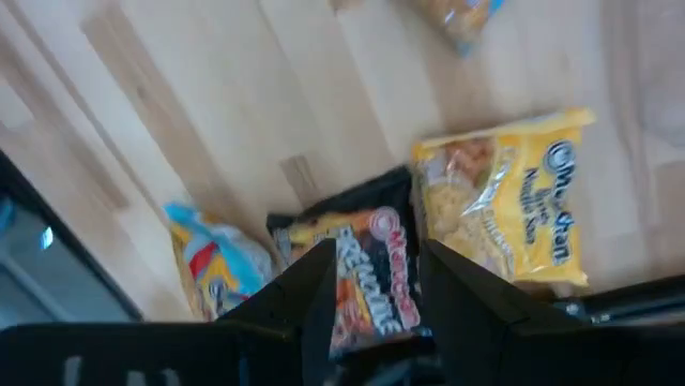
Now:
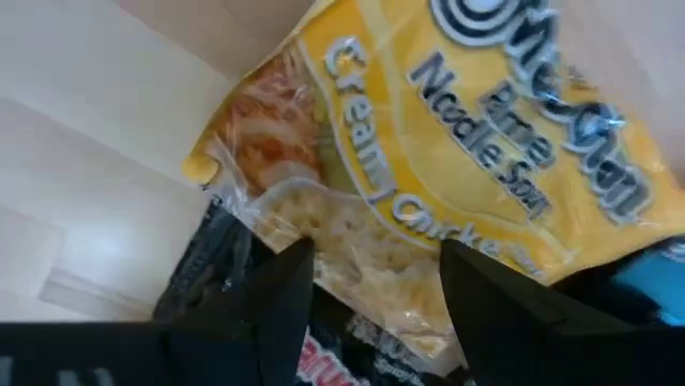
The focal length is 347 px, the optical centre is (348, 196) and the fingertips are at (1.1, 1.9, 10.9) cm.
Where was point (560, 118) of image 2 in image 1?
[556, 210]
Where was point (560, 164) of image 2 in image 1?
[547, 226]
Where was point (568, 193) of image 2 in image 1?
[543, 240]
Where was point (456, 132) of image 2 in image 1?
[521, 196]
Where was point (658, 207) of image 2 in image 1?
[570, 263]
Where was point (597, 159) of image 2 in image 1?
[558, 232]
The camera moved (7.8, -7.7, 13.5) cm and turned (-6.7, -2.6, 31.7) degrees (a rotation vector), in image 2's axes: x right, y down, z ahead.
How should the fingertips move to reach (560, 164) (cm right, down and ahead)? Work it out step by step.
Match in image 1: (547, 226)
Lens distortion: small
Corrected for the turn = (547, 226) rotated by (6.7, 2.6, -31.7) degrees = (545, 70)
Shift in y = 70 − 164 = -94 px
Pixels from centre = 70 − 196 = -126 px
Depth = (focal length × move down − pixels from centre × move ahead) ÷ shift = (347 × (-7.7) − (-126) × 13.5) ÷ (-94) = (-2671.9 − (-1701)) ÷ (-94) = -970.9 ÷ (-94) = 10.3 cm
Right of the camera = (x − centre x) × depth ÷ focal length = (560 − 348) × 10.3 ÷ 347 = 6.3 cm
Down from the camera = (y − centre y) × depth ÷ focal length = (164 − 196) × 10.3 ÷ 347 = -0.9 cm
Offset = (right, down, depth) − fingertips = (6.3, -0.9, 10.3) − (1.1, 1.9, 10.9) = (5.2, -2.8, -0.6) cm
Between the fingers? no
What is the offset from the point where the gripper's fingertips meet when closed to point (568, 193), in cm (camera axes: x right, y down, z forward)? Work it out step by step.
Match in image 1: (543, 240)
Lens distortion: small
Corrected for the turn = (543, 240) rotated by (6.7, 2.6, -31.7) degrees = (548, 85)
Shift in y = 85 − 193 = -108 px
Pixels from centre = 85 − 196 = -111 px
Depth = (focal length × move down − pixels from centre × move ahead) ÷ shift = (347 × (-7.7) − (-111) × 13.5) ÷ (-108) = (-2671.9 − (-1498.5)) ÷ (-108) = -1173.4 ÷ (-108) = 10.9 cm
Right of the camera = (x − centre x) × depth ÷ focal length = (568 − 348) × 10.9 ÷ 347 = 6.9 cm
Down from the camera = (y − centre y) × depth ÷ focal length = (193 − 196) × 10.9 ÷ 347 = -0.1 cm
Offset = (right, down, depth) − fingertips = (6.9, -0.1, 10.9) − (1.1, 1.9, 10.9) = (5.8, -2.0, 0.0) cm
Between the fingers? no
